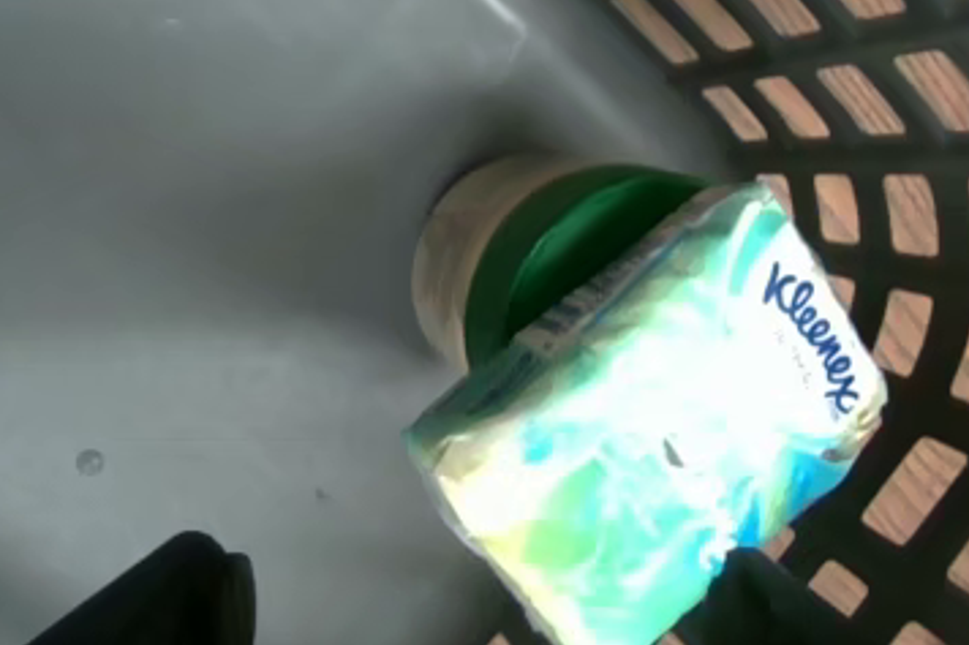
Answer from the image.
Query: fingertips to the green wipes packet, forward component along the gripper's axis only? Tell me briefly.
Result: 4.7 centimetres.
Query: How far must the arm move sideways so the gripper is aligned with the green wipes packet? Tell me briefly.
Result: 3.3 centimetres to the right, roughly.
